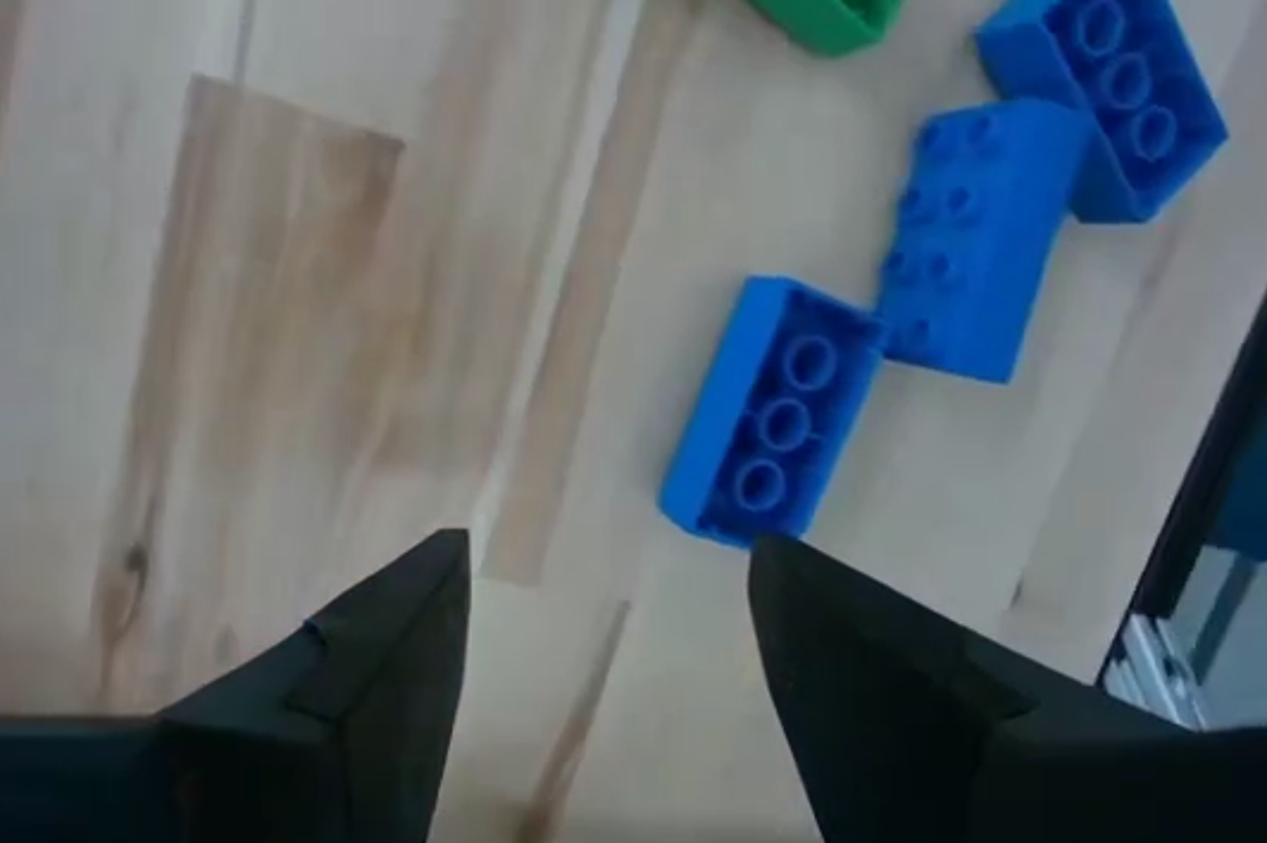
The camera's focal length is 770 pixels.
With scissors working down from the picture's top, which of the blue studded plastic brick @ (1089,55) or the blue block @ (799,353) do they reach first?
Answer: The blue studded plastic brick.
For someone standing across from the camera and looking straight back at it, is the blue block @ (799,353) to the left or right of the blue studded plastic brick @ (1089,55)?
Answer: Right.
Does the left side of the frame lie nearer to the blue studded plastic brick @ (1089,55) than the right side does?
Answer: No.
